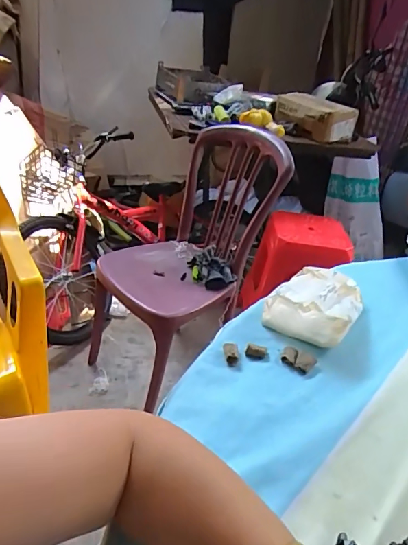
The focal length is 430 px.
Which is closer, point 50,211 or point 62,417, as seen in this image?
point 62,417

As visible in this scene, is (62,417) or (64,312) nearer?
(62,417)

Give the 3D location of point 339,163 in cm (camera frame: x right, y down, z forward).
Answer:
(70.0, -56.1, 220.4)

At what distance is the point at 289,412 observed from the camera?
17.34 inches

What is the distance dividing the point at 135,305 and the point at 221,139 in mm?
679

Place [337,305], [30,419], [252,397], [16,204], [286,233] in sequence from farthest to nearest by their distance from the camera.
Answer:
[16,204] → [286,233] → [337,305] → [252,397] → [30,419]

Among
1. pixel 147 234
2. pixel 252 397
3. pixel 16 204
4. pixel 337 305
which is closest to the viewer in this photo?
pixel 252 397

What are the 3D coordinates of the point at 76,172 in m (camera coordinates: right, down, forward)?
(-0.573, -0.449, 1.902)

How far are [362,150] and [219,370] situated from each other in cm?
171.6

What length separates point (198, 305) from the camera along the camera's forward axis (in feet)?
4.20

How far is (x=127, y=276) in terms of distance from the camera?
141.0cm

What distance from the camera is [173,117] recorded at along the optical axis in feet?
6.56

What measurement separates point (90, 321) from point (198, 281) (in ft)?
2.18

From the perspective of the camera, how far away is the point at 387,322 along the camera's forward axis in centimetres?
60.0

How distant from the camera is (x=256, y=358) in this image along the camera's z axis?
504mm

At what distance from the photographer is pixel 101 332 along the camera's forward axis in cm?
189.3

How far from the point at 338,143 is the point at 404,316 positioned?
1440mm

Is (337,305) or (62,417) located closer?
(62,417)

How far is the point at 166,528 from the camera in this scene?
29.5 cm

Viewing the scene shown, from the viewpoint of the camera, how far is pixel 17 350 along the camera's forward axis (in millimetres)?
1070

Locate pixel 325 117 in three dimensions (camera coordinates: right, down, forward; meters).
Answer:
(0.507, -0.649, 1.778)

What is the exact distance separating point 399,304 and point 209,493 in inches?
18.28

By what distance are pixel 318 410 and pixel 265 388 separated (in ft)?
0.19
